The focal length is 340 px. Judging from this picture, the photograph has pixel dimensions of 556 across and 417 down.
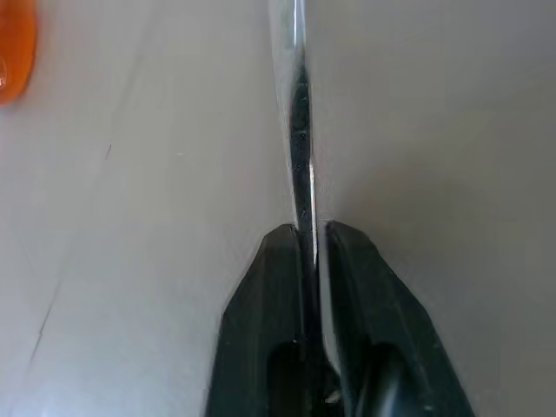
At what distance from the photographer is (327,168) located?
9.4 cm

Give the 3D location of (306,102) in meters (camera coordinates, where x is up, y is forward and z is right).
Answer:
(0.031, 0.098, 0.008)

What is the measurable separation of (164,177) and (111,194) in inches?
1.68

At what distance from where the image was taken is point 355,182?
0.296 feet

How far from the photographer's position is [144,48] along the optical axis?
0.488ft

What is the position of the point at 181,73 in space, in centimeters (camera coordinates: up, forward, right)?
(5.2, 13.1, -3.7)

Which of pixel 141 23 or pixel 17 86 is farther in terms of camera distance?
pixel 17 86

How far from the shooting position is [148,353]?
131 mm

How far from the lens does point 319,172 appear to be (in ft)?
0.316

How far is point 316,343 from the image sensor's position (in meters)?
0.081

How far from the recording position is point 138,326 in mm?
136

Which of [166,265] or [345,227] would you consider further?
[166,265]

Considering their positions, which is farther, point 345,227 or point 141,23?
point 141,23

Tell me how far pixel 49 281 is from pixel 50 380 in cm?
5.7

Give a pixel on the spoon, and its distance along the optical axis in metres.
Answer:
(294, 112), 0.099 metres

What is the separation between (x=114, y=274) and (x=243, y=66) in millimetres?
106

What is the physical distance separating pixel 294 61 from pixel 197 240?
0.214ft

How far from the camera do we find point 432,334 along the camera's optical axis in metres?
0.062
